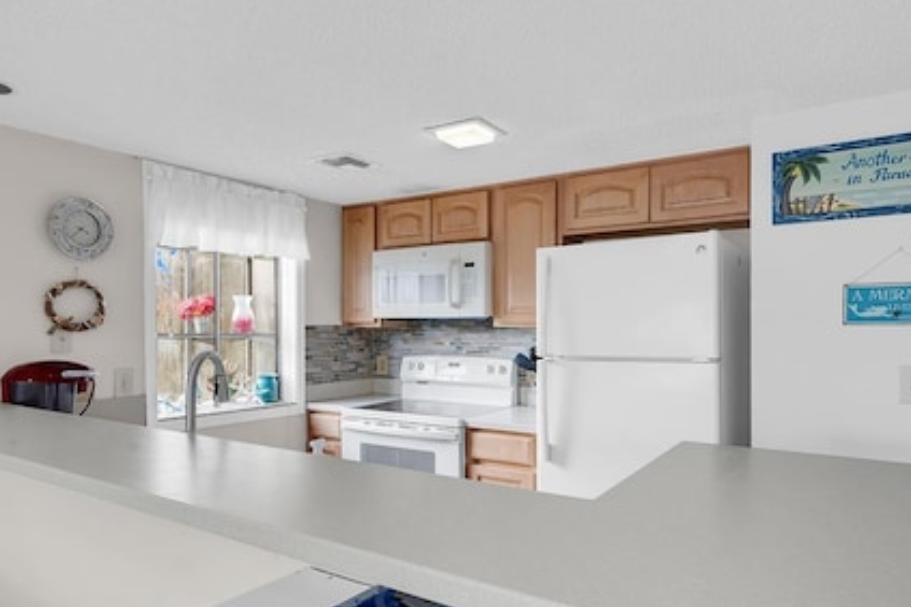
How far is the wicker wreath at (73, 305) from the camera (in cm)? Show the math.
Edge pixels: (43, 306), (105, 306)
Real size ≈ 25.1 cm
Size in the image = 105 - 43 = 62 px
Focal length ≈ 650 px
Depth = focal length × real size / size in the image = 650 × 25.1 / 62 = 263.1 cm
